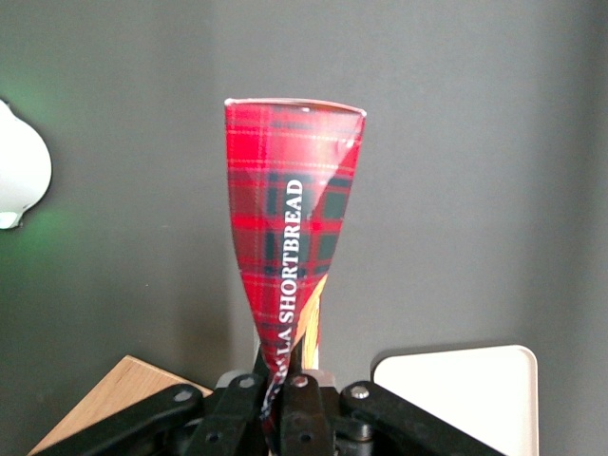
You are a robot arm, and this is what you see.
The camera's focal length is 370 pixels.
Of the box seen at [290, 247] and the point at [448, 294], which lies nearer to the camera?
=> Measured from the camera, the closer of the box seen at [290, 247] and the point at [448, 294] is the box seen at [290, 247].
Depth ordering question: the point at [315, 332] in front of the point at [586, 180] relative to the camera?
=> yes
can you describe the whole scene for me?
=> a black gripper is holding up a red tartan package with white lettering that includes the word shortbread. behind it is a plain grey surface, with a white rounded object at the left edge and a pale rounded-corner rectangular item at the lower right. a piece of light wood or something wood-coloured sits at the lower left.
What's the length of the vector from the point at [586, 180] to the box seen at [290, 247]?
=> The vector from the point at [586, 180] to the box seen at [290, 247] has a length of 64.3cm.
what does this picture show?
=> a black gripper pinching a red tartan shortbread package above a grey surface with a few other items around it.
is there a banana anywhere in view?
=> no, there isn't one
